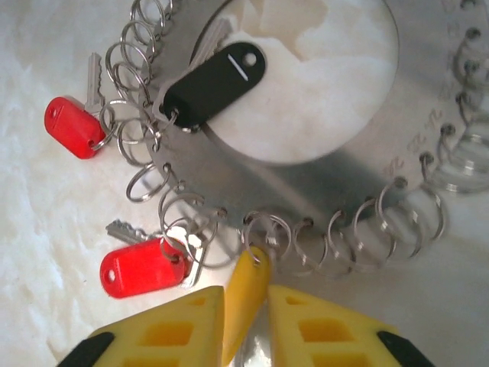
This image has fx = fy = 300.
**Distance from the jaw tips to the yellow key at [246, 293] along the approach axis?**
0.013 meters

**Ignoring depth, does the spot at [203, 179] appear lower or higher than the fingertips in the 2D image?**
higher

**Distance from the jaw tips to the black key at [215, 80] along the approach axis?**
0.068 meters

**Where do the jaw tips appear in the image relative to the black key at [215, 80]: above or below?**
below

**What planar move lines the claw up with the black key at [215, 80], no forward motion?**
0.013 meters left; 0.057 meters up

